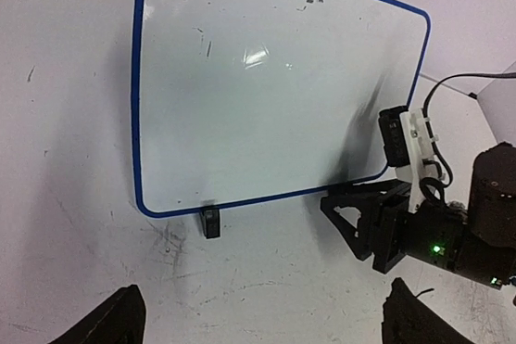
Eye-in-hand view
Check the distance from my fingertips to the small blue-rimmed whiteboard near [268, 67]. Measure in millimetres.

180 millimetres

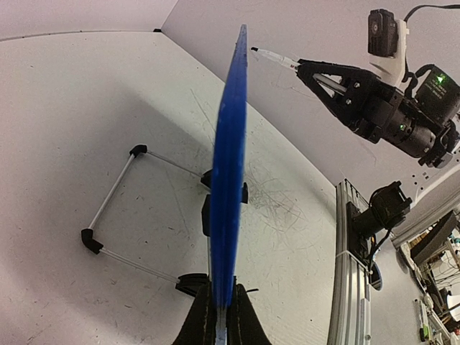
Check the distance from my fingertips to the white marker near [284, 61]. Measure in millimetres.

225 millimetres

